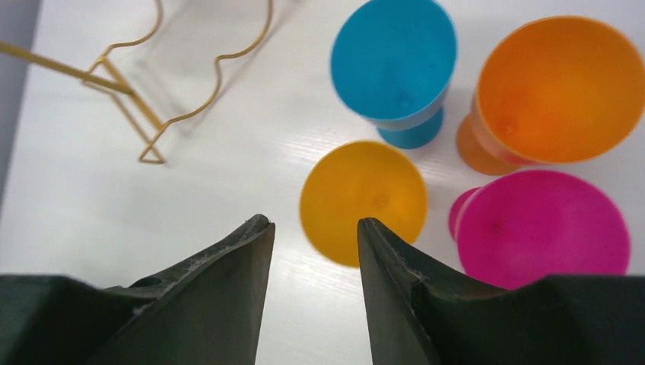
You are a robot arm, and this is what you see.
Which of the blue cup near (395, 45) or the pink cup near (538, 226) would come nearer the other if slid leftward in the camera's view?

the pink cup

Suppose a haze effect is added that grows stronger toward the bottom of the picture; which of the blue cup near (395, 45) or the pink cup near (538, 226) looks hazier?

the pink cup

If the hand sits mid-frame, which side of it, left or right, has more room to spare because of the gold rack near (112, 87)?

right

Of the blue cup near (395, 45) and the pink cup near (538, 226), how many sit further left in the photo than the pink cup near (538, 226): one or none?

one

